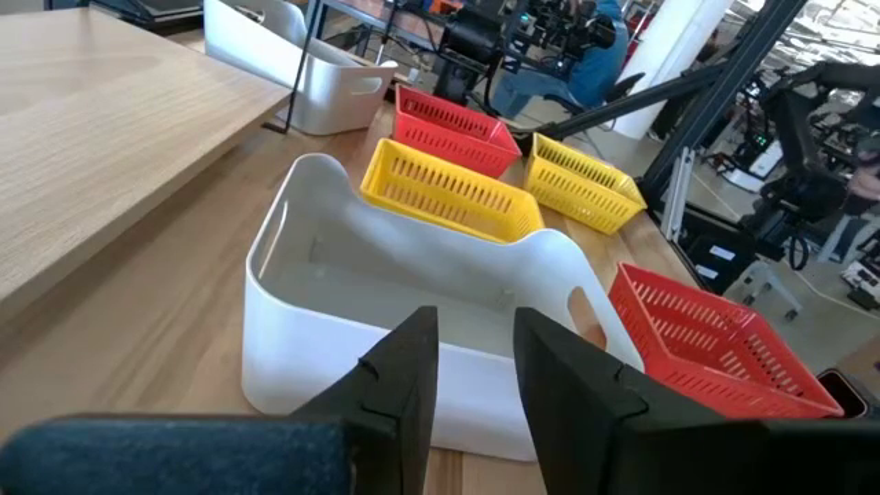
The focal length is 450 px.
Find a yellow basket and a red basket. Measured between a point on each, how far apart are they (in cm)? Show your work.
Yellow basket: at (575, 184), depth ≈ 54.2 cm
Red basket: at (477, 146), depth ≈ 50.4 cm
Difference across the image ≈ 12.7 cm
Depth difference = 54.2 - 50.4 = 3.8 cm
Total distance = sqrt(difference across the image^2 + depth difference^2) = sqrt(12.7^2 + 3.8^2) = 13.3 cm
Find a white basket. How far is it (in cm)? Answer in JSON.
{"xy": [352, 263], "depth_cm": 33.1}
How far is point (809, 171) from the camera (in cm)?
70.8
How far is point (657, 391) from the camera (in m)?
0.07
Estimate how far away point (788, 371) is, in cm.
34.6
